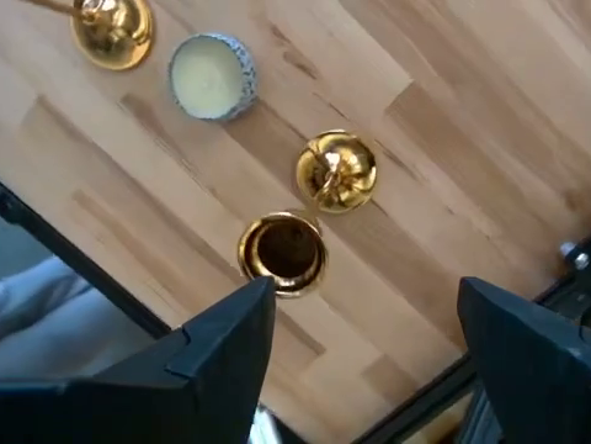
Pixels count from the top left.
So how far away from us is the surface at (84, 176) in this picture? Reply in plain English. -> The depth of the surface at (84, 176) is 15 inches.
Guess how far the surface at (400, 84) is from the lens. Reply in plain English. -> The surface at (400, 84) is at a depth of 12 inches.
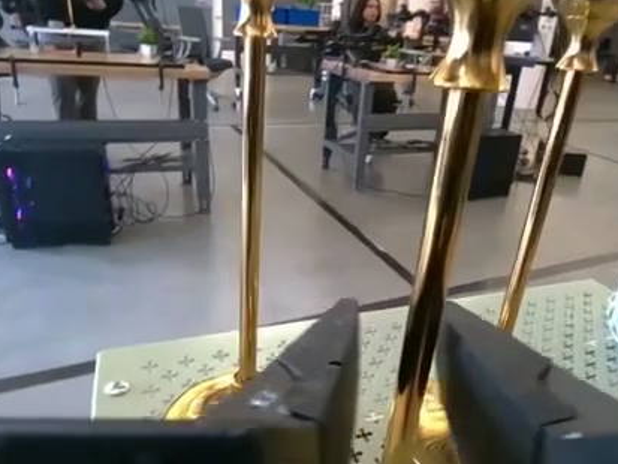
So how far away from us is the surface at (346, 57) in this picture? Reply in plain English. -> The depth of the surface at (346, 57) is 136 inches.
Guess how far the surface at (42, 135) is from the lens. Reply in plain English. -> The surface at (42, 135) is at a depth of 97 inches.
